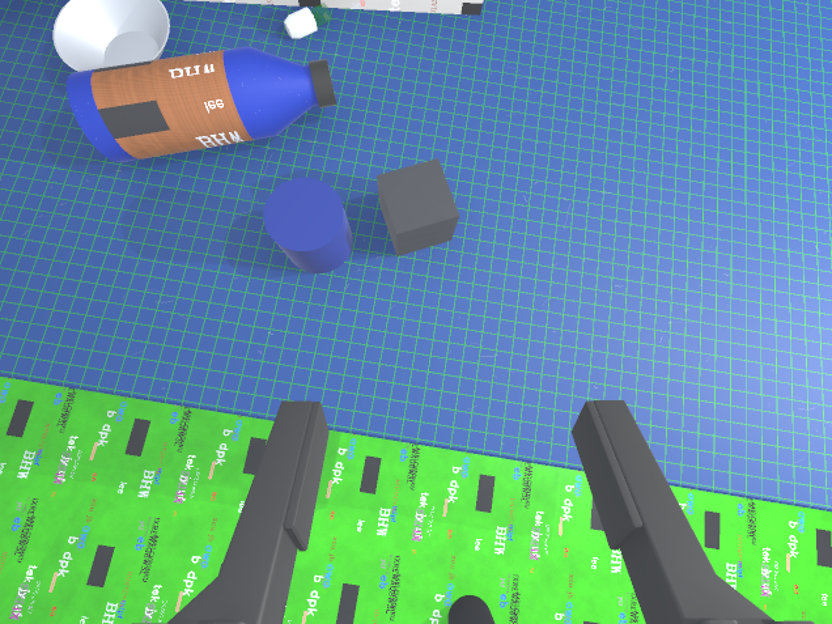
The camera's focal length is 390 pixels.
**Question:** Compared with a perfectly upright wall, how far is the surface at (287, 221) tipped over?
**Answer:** around 90°

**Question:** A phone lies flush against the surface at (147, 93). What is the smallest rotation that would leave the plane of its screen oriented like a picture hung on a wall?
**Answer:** around 69°

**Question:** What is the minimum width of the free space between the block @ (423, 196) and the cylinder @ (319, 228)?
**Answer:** around 27 millimetres

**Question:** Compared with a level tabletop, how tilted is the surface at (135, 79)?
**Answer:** around 0°

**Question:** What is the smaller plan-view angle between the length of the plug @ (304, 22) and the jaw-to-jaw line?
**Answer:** around 32°

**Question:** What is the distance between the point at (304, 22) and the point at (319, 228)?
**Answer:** around 198 millimetres

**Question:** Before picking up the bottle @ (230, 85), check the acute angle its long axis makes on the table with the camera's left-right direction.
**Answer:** around 13°

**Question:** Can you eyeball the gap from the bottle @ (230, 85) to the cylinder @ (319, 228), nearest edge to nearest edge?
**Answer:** around 56 millimetres

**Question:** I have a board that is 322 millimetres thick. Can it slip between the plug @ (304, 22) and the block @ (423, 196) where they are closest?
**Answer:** no

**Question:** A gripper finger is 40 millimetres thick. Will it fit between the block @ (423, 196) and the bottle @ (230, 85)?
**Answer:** yes

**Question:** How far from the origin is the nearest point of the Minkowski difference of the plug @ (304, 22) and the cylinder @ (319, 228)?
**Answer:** around 153 millimetres

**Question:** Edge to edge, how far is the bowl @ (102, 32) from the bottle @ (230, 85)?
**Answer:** around 4 millimetres

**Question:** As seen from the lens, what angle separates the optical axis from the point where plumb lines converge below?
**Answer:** around 11°

